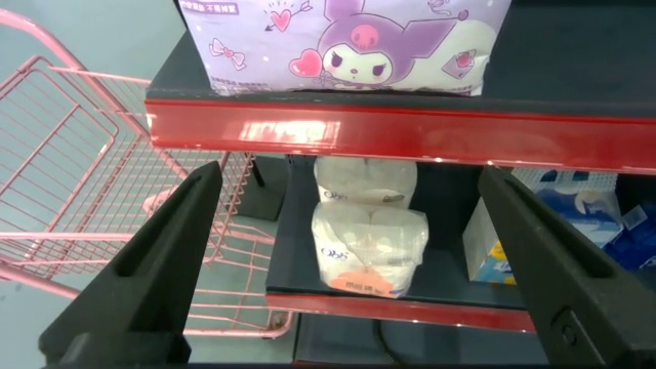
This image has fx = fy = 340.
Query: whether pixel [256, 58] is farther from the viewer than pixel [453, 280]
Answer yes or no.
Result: no
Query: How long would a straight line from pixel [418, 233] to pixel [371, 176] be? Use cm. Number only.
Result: 11.3
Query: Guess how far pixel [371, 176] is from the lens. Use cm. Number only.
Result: 51.7
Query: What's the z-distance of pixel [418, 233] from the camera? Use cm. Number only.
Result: 46.1
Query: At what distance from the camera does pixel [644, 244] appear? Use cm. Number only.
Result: 49.6
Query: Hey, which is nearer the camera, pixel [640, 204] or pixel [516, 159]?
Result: pixel [516, 159]
